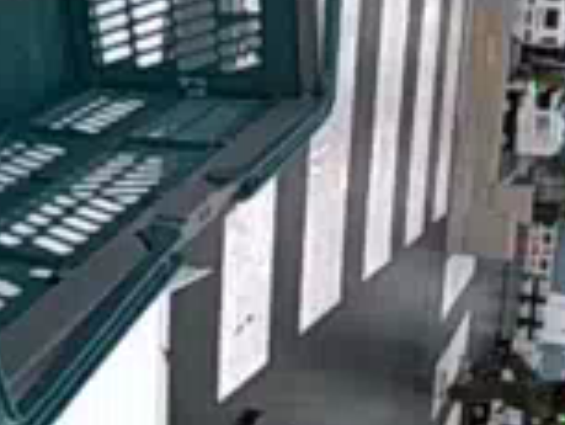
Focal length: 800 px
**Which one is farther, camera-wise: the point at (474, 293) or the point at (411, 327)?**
The point at (474, 293).

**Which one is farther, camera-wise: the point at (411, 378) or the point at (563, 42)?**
The point at (563, 42).

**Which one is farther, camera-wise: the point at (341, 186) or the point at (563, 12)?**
The point at (563, 12).

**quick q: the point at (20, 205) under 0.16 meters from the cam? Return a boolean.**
False

